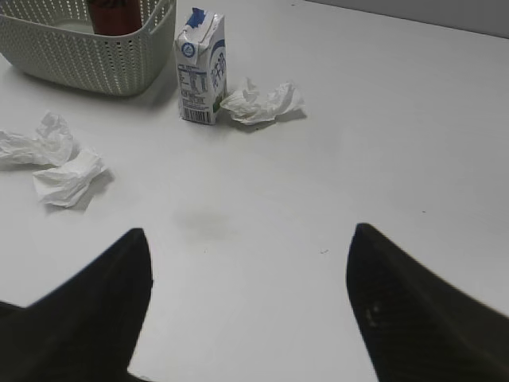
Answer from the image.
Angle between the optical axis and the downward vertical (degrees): 36
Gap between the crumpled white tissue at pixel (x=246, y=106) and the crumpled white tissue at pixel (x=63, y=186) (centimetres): 13.9
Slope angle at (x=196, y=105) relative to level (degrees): 88
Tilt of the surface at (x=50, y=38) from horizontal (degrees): 86
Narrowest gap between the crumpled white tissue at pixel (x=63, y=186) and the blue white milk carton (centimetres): 10.3
